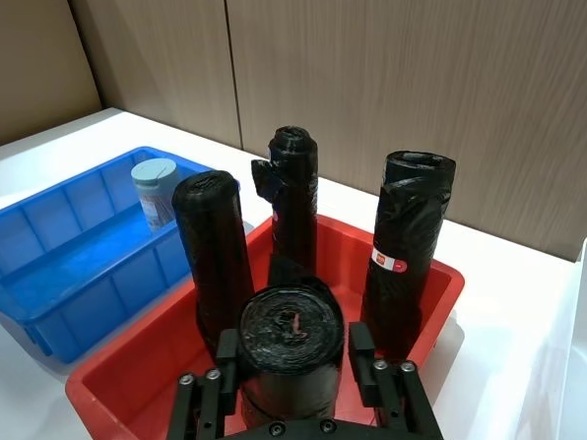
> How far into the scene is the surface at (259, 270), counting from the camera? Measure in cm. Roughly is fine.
37 centimeters.
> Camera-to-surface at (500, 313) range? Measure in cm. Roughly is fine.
Maybe 36 centimeters.
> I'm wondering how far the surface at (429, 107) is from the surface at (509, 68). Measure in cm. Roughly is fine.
Around 8 centimeters, point to point.
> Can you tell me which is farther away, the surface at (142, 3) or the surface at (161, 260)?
The surface at (142, 3) is farther.
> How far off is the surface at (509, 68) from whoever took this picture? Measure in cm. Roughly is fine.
Somewhere near 36 centimeters.
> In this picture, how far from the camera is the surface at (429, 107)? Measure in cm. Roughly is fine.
I'd estimate 42 centimeters.
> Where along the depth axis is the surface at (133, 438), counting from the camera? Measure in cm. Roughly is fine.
Close to 21 centimeters.
